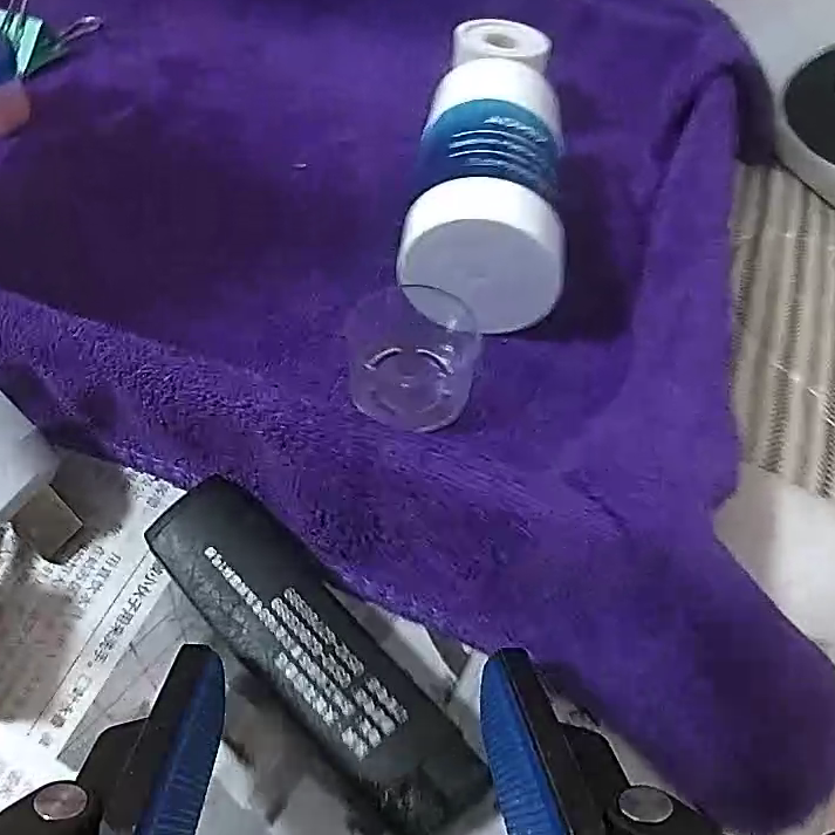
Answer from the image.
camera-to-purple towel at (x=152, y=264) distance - 0.178 m.
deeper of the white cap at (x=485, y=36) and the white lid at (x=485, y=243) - The white cap.
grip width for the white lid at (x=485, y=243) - 0.037 m.
